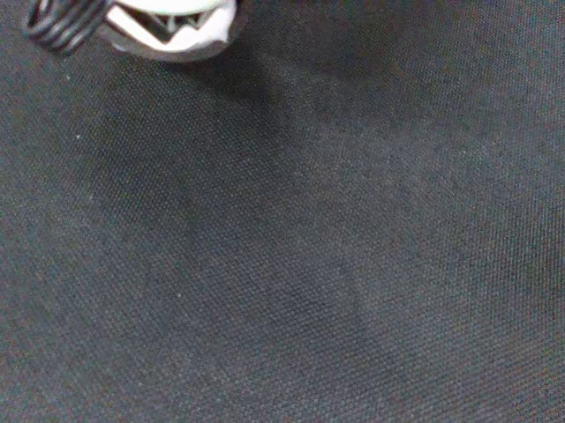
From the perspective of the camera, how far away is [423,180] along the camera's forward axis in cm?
11.7

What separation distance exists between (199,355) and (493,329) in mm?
56

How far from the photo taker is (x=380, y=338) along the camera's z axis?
0.331 feet

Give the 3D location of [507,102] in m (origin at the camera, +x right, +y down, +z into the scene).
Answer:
(0.052, -0.026, 0.129)

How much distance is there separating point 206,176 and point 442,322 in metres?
0.06

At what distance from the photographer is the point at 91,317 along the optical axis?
0.10m

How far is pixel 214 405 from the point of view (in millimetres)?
93

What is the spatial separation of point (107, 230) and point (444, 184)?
7.1 cm

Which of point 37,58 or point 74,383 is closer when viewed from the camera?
point 74,383

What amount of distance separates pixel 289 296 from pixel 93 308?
3.6 centimetres

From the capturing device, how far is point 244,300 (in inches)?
4.00

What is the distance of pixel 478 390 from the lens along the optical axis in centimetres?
9.8

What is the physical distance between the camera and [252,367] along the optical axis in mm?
96

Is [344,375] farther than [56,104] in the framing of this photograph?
No

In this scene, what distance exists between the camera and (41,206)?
10.6 centimetres

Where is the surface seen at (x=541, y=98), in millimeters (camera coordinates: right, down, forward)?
(61, -27, 130)

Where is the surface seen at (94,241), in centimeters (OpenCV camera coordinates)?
(-3.7, 0.6, 10.4)

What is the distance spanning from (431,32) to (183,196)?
0.08 m

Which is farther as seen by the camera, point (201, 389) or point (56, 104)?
point (56, 104)

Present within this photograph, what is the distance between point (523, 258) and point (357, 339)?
40 mm

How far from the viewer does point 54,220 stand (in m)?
0.10
